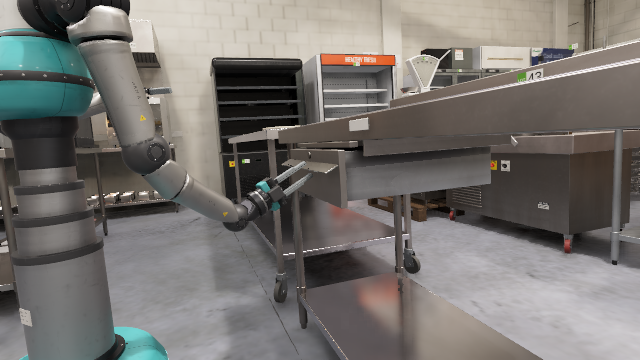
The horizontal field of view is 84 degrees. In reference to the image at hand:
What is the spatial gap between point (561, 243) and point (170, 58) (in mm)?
5233

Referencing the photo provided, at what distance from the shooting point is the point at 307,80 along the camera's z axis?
550.2 centimetres

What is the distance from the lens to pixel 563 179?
2.33 meters

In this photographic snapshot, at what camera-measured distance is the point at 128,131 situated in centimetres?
67.6

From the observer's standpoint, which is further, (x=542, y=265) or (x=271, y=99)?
(x=271, y=99)

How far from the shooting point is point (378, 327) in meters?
1.27

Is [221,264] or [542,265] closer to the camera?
[542,265]

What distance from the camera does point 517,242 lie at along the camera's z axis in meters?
2.66

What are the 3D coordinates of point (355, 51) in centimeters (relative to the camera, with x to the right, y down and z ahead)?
(61.2, -221.6, 617.3)

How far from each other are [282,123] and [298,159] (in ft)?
14.82

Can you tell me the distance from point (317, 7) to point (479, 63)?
9.566ft

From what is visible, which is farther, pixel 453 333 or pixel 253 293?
pixel 253 293

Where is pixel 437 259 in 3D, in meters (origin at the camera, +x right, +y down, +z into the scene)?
(0.790, 0.534, 2.406)

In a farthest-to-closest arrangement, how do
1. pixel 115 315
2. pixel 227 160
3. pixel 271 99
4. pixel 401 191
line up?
1. pixel 271 99
2. pixel 227 160
3. pixel 115 315
4. pixel 401 191

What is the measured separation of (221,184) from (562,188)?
172.15 inches

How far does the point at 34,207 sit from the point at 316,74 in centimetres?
467.8

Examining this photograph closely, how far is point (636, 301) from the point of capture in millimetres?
1685

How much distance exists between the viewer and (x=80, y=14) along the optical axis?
610mm

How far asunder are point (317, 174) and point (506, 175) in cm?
224.5

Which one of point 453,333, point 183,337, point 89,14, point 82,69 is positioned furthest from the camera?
point 183,337

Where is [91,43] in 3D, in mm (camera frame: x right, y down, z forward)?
(-399, -238, 625)

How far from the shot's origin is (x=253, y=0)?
18.187 ft

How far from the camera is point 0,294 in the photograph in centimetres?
226.6
